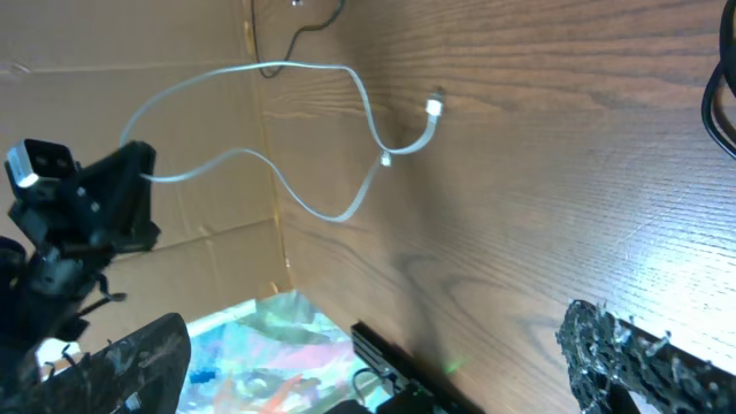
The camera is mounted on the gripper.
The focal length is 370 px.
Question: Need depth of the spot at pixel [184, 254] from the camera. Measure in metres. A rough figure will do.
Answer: 0.86 m

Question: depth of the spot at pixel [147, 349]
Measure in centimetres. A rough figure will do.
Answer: 8 cm

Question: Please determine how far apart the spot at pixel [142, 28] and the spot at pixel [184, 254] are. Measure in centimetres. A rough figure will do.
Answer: 49 cm

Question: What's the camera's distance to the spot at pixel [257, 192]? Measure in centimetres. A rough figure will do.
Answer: 93 cm

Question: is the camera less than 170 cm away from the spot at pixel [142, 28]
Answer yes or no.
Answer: yes

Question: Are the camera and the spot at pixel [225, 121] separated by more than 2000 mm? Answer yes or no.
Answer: no

